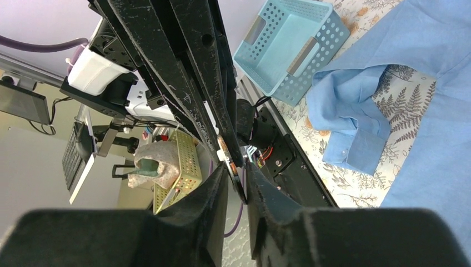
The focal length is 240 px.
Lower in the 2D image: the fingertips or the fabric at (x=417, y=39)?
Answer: the fingertips
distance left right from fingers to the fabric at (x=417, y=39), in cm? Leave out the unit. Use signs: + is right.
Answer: +27.2
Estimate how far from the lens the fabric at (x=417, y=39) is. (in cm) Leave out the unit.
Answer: 35.8
